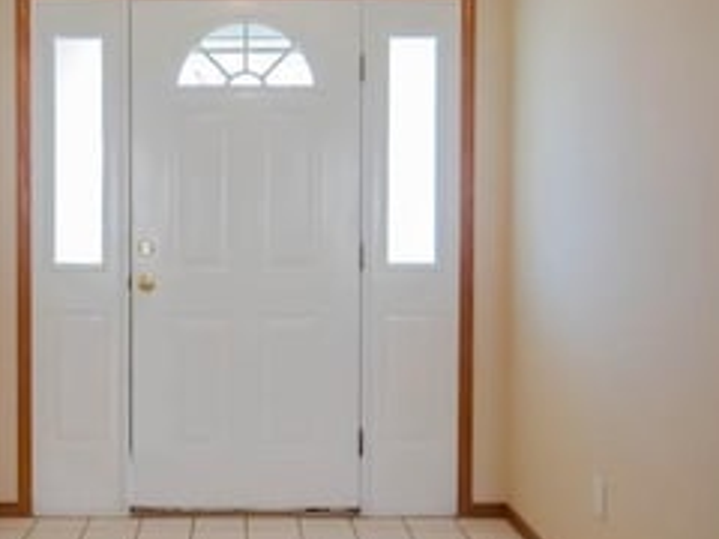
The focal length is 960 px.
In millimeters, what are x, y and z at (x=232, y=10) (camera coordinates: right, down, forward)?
(-498, -997, 3623)

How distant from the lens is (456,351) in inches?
151

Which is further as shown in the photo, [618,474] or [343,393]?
[343,393]

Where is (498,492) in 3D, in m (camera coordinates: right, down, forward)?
(0.52, 0.87, 3.88)

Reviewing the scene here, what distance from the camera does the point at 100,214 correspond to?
3.61m

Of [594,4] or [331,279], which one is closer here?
[594,4]

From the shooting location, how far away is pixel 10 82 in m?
3.51

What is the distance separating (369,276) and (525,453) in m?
0.86

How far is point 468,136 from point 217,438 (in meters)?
1.53

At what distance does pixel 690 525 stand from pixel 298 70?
214 cm

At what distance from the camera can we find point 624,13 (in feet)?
8.91

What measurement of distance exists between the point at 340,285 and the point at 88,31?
1.38 m

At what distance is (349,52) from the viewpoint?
370 cm

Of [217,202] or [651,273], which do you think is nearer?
[651,273]

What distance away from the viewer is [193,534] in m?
3.53

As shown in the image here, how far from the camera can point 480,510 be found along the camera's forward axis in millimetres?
3863

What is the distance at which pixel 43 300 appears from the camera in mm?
3600

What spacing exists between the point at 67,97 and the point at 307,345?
4.40 ft

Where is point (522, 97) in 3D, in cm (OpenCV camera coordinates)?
(58, -64, 364)

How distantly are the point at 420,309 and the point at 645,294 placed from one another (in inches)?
50.8

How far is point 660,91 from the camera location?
2505mm
